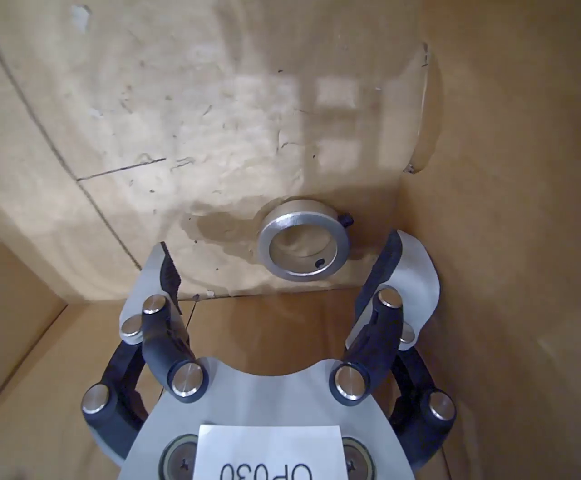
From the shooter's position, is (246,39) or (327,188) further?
(327,188)

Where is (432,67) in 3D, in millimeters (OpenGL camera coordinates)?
(67, 71, -84)

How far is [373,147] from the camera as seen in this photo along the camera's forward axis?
106 mm

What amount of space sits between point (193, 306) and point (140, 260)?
0.05 meters

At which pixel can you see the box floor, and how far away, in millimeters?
[182,114], 103 millimeters

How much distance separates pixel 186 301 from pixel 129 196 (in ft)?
0.32

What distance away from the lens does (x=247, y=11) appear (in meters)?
0.08

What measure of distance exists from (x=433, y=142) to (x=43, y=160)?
20.4 cm

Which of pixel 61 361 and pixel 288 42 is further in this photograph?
pixel 61 361

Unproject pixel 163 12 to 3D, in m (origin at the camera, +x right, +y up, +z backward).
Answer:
(-0.043, 0.086, -0.078)

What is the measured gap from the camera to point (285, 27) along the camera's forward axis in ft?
0.27

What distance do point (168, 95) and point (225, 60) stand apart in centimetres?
3.1

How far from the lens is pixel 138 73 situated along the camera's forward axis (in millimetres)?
93

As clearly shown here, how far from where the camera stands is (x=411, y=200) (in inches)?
4.33

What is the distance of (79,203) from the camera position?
0.14 meters

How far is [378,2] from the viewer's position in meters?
0.07

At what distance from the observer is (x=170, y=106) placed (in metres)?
0.10

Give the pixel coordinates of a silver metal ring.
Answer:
(303, 245)

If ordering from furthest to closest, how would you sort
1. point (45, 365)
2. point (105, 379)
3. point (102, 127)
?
point (45, 365)
point (102, 127)
point (105, 379)
